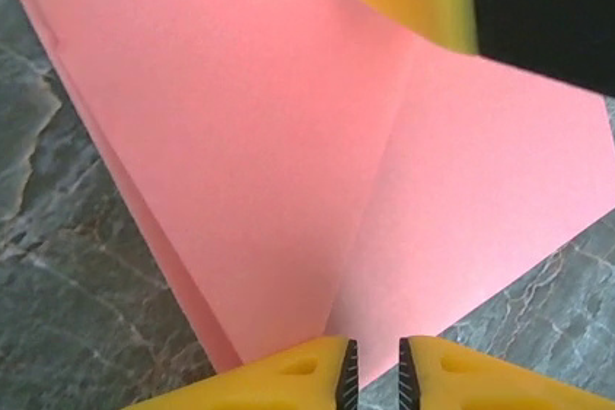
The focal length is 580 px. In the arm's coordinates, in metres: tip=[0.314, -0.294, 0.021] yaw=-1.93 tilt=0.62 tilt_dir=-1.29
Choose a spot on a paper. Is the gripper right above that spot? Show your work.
Paper: at (324, 169)
Where the gripper would land: (355, 343)
Error right in the image ≈ -0.005 m
Error up in the image ≈ 0.031 m
Image right, in the arm's axes = (cos(yaw), sin(yaw)) = (cos(-1.93), sin(-1.93)) = (-0.352, -0.936)
Image up, in the arm's axes = (-sin(yaw), cos(yaw)) = (0.936, -0.352)
Move = error right × image right + error up × image up = -0.005 × (-0.352, -0.936) + 0.031 × (0.936, -0.352) = (0.031, -0.006) m
New position = tip + move = (0.314, -0.294) + (0.031, -0.006) = (0.345, -0.300) m
Distance to move = √(0.031² + (-0.006)²) = 0.032 m
Lined up (within 0.02 m)? 0.032 ≥ 0.02, so no
